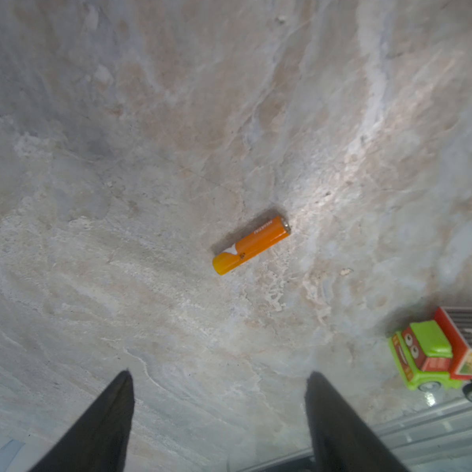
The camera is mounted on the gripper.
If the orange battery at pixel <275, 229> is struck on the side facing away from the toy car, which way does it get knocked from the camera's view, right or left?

right

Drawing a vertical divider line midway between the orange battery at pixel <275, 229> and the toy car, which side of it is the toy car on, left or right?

right

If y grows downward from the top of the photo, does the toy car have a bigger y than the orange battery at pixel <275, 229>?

yes

